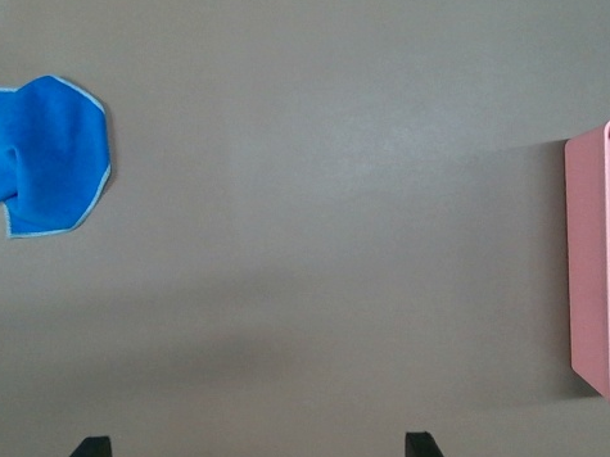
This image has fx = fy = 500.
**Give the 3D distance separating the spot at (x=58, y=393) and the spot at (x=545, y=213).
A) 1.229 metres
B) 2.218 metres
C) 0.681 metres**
C) 0.681 metres

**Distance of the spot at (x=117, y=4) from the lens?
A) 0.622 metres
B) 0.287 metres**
A) 0.622 metres

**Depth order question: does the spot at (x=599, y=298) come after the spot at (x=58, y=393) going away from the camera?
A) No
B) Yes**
A) No

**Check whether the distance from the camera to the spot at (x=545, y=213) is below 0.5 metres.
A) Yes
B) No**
B) No

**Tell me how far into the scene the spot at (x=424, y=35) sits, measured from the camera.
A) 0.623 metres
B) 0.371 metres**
A) 0.623 metres

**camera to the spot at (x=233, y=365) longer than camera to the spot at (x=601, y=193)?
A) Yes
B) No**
A) Yes

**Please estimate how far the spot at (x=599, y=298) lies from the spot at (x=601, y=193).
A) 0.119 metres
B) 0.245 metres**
A) 0.119 metres

